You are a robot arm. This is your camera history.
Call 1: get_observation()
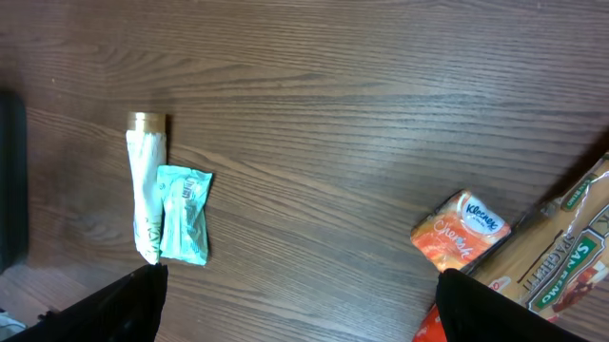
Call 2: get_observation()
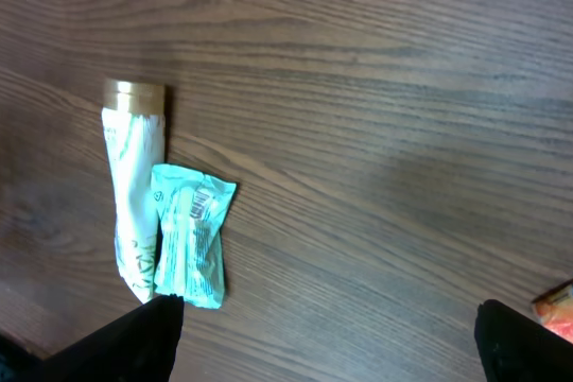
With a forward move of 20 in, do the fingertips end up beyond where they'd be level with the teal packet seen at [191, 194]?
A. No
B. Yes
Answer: B.
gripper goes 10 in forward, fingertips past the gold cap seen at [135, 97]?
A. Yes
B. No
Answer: A.
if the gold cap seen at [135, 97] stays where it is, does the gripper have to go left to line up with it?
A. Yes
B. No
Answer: A.
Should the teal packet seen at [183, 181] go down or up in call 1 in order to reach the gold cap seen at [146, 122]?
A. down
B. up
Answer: B.
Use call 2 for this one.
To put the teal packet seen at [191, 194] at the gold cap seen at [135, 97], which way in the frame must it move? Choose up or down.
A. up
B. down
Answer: A.
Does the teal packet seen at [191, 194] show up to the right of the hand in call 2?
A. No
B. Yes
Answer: A.
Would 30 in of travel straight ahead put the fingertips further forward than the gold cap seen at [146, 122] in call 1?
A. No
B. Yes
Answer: B.
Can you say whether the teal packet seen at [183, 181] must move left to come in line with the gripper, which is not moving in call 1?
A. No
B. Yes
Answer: A.
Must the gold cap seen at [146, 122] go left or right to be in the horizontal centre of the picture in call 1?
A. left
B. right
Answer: B.
